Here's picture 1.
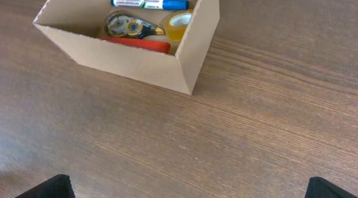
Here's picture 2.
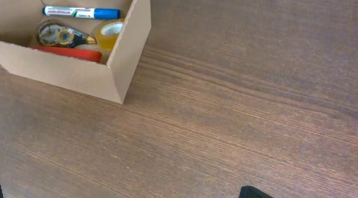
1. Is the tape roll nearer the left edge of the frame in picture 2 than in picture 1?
yes
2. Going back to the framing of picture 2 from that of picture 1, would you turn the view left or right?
right
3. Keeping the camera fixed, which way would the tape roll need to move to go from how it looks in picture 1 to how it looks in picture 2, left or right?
left
